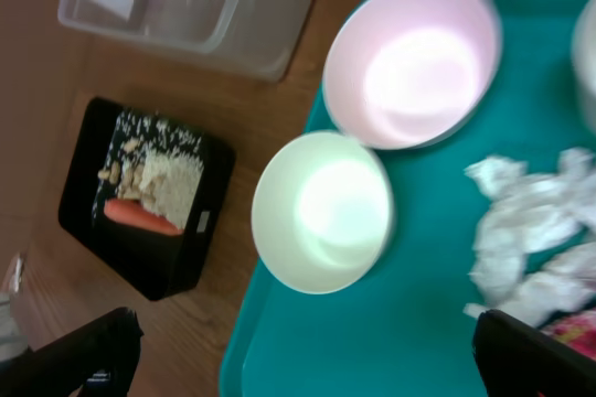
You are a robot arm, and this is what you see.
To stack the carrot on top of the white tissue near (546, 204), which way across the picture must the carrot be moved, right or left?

right

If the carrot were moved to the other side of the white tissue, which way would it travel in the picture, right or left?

right

